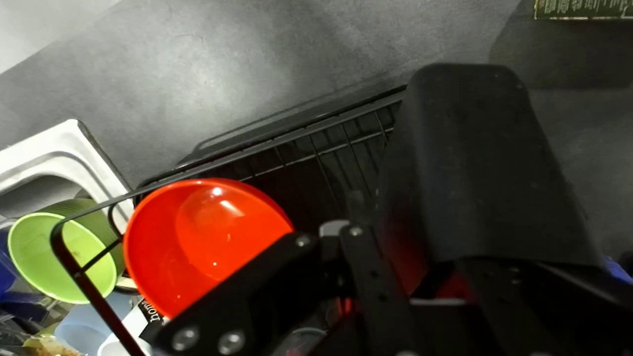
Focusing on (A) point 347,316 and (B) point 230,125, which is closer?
(A) point 347,316

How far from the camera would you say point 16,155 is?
35.8 centimetres

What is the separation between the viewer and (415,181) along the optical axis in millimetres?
137

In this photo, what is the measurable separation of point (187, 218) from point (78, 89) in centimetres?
15.9

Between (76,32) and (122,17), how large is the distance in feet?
0.148

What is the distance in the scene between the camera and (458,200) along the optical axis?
119mm

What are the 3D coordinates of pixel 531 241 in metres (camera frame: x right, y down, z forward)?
(0.064, 0.019, 0.109)

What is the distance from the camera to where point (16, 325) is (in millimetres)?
581

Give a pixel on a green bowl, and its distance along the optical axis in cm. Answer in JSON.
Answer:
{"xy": [37, 248], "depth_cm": 49.6}

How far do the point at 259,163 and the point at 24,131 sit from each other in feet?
0.786

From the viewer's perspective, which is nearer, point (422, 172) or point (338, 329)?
point (338, 329)

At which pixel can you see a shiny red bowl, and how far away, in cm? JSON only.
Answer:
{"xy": [207, 232], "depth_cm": 31.7}

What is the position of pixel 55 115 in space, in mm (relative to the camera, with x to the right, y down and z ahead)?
(-248, -59, 344)

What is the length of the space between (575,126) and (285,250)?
11.91 inches

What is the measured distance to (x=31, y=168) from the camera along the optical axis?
36.3cm

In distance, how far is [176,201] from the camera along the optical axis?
0.967 ft

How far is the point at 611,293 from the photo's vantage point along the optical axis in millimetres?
96

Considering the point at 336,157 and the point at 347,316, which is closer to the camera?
the point at 347,316

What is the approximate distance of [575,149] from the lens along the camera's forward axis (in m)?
0.311
